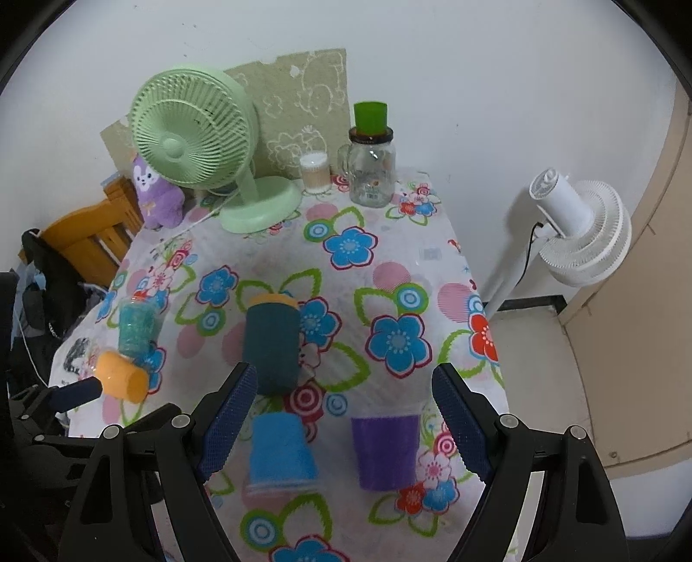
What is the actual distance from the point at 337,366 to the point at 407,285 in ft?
0.486

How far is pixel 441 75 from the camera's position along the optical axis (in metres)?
0.357

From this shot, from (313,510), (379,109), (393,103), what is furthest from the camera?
(393,103)

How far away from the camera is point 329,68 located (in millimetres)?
356

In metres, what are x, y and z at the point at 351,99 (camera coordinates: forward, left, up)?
(0.412, -0.015, 0.380)

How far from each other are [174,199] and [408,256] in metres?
0.500

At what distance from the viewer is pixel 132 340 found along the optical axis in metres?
0.293

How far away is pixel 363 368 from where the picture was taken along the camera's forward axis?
0.994 ft

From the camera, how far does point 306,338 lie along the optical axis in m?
0.332

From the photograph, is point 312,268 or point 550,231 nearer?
point 312,268

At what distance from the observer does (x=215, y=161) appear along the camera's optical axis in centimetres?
30.1

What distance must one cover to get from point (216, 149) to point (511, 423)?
389 mm

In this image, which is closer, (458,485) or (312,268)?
(458,485)

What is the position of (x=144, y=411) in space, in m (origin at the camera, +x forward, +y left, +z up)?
(0.278, 0.290, -0.168)

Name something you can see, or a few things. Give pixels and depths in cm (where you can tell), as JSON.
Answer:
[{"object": "flowered table", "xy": [415, 260], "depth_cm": 39.0}, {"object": "blue cup", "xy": [281, 454], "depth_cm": 20.1}, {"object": "purple cup", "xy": [385, 450], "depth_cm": 20.0}, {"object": "glass jar", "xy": [372, 173]}, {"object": "tall dark teal cup", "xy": [271, 346], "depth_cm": 27.7}]

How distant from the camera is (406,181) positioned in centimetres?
51.6

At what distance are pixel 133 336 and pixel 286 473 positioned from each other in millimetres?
294

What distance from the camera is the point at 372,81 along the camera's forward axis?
1.248 feet
